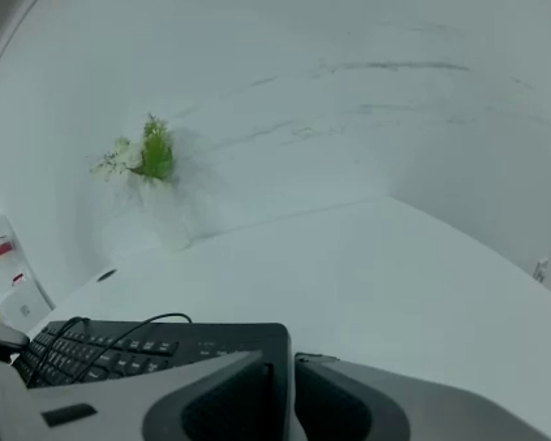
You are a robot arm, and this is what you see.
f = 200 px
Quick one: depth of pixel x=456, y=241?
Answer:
0.236 m
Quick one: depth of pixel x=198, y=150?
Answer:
0.456 m
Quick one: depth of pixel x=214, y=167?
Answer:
0.463 m
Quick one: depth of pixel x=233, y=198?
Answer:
0.478 m
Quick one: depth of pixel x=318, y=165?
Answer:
0.441 m
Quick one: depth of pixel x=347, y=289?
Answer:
0.213 m
